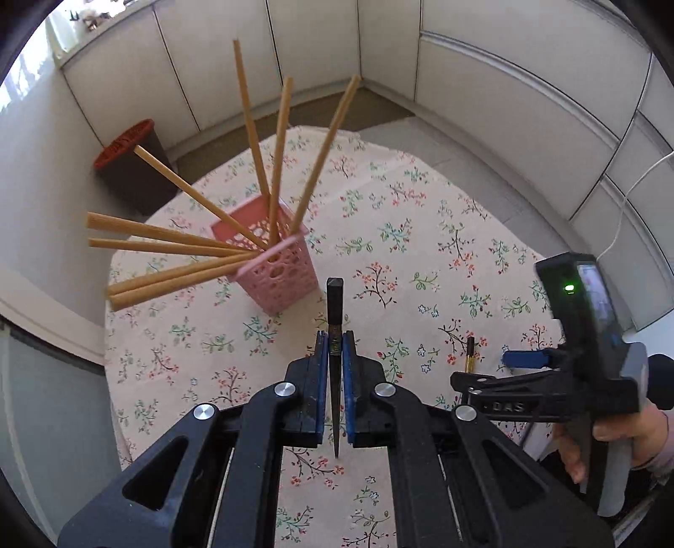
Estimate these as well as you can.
From where the camera is, is point (380,89) the more distant one compared to point (260,377)?
yes
Quick check: how far is the pink basket at (278,274) from point (395,87)?
about 109.1 cm
How much distance separates the camera from the pink basket at (278,274)?
about 23.8 cm
Quick one: point (540,225) or point (395,87), which is farther out from the camera?
point (395,87)
what is distance of point (232,324) to the camera
about 28.4 cm
Using depth, how far is point (380,89) from point (540,225)?
about 94.2 cm
